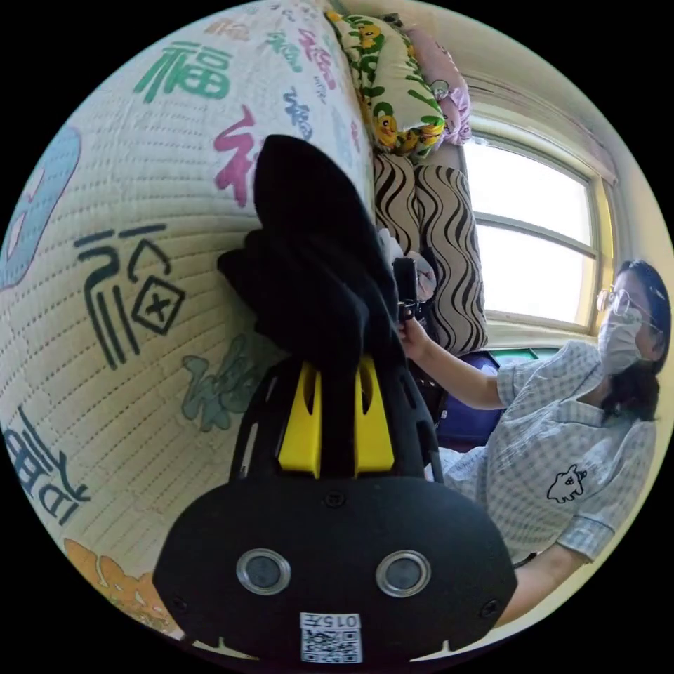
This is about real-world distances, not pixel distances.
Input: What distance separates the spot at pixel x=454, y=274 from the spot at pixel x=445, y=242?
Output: Approximately 14.5 centimetres.
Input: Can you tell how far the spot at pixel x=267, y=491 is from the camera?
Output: Approximately 4.7 centimetres.
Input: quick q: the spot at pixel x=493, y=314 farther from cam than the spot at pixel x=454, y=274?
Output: Yes.
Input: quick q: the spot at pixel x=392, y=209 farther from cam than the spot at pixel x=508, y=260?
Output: No.
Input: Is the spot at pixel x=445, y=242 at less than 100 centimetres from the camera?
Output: Yes.
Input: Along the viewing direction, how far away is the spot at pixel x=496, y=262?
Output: Approximately 102.1 centimetres.
